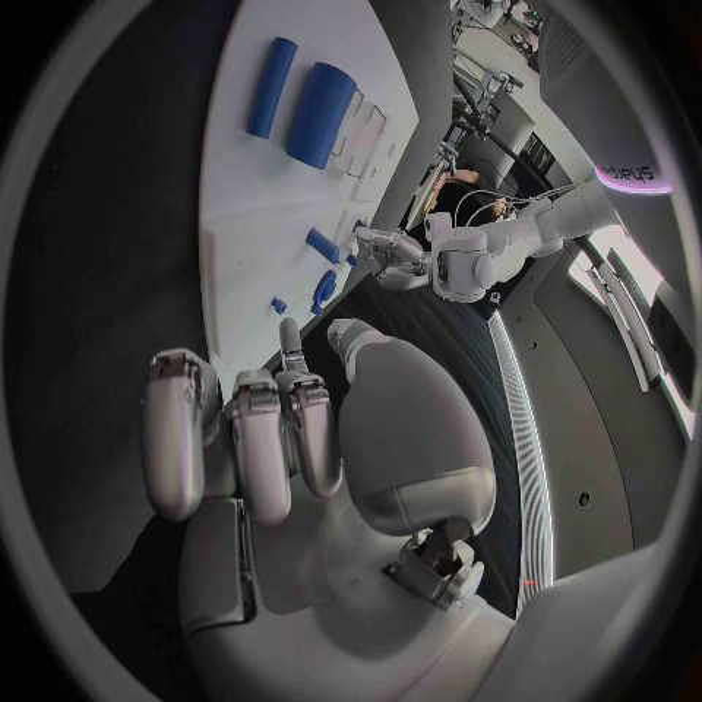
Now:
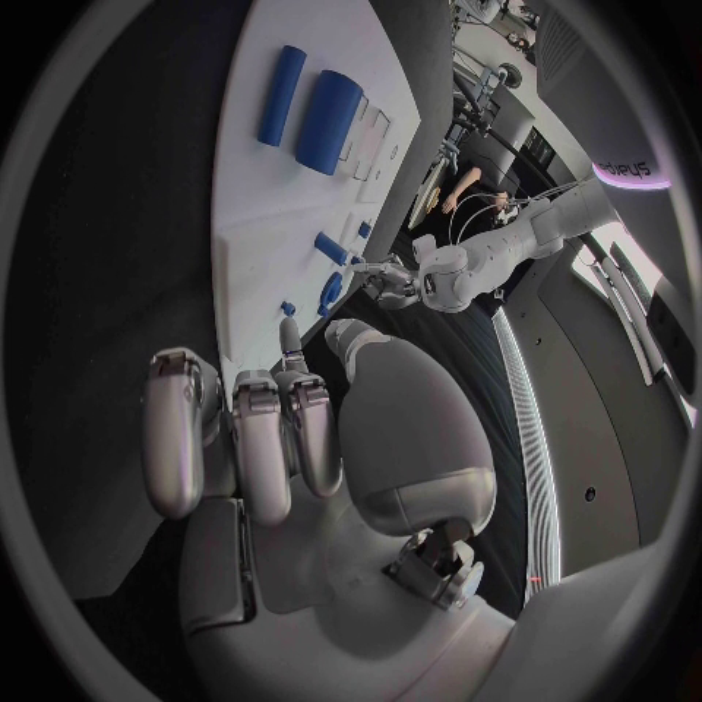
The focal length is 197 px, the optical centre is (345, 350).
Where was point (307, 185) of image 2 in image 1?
[299, 179]
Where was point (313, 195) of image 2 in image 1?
[306, 190]
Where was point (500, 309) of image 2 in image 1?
[496, 312]
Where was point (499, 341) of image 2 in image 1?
[495, 345]
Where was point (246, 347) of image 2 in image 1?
[235, 343]
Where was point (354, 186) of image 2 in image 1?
[349, 183]
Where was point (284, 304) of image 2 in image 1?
[275, 301]
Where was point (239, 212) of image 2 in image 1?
[227, 205]
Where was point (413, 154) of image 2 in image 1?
[410, 154]
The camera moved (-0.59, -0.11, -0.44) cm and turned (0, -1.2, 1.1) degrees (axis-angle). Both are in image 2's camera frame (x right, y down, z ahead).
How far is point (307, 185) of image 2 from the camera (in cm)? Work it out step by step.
In image 1: (299, 179)
Lens distortion: too large to triangulate
Depth by eye ≈ 15.7 cm
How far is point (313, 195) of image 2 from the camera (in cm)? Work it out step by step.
In image 1: (306, 190)
Lens distortion: too large to triangulate
Depth by eye ≈ 17.4 cm
